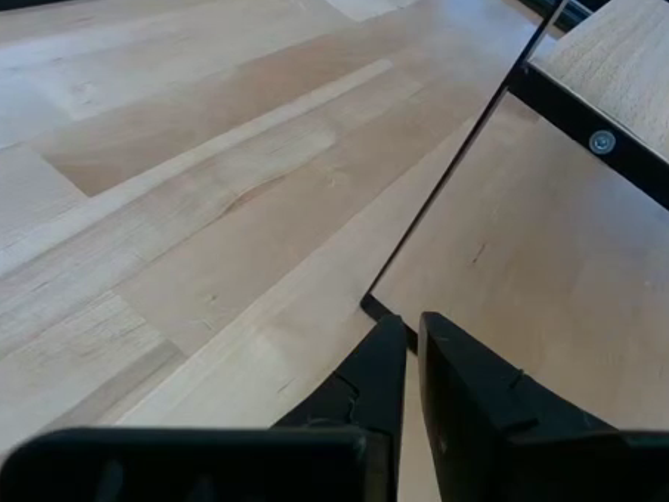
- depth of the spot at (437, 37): 0.484 m
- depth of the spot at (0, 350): 0.188 m
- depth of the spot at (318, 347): 0.230 m
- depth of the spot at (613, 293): 0.327 m
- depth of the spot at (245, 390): 0.207 m
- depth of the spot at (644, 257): 0.367 m
